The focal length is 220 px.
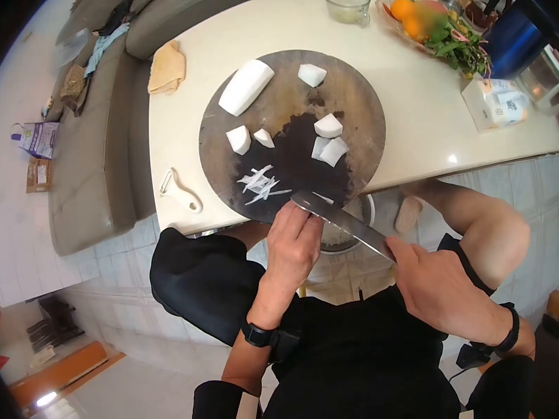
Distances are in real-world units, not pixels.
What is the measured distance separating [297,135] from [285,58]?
0.16m

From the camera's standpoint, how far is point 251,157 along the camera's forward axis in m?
0.33

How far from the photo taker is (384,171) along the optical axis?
33.2 centimetres

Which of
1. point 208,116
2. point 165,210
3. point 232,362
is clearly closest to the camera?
point 232,362

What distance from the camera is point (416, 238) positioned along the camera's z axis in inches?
28.25

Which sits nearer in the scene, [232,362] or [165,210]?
[232,362]

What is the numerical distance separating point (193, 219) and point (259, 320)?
0.745 feet

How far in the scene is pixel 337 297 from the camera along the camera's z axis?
791 mm

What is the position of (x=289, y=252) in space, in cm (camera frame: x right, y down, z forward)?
(1.2, 5.1, 25.4)

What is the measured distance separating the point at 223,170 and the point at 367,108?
0.25 metres

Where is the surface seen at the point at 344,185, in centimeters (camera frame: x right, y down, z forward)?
(9.2, -3.5, 29.7)

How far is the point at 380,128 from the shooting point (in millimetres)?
281

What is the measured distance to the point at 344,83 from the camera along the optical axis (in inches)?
11.46

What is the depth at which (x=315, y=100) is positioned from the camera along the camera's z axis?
0.30m

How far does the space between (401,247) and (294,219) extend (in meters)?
0.13

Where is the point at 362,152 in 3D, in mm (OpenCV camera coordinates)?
(120, -85, 289)

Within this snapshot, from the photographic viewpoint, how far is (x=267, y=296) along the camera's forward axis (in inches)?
11.58

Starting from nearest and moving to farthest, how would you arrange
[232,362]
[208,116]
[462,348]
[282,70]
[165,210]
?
[462,348], [232,362], [282,70], [208,116], [165,210]

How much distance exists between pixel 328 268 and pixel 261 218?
56.3 centimetres

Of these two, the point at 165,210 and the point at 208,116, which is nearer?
the point at 208,116

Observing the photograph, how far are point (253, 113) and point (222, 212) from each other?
183mm

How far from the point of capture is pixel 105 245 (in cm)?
121.0
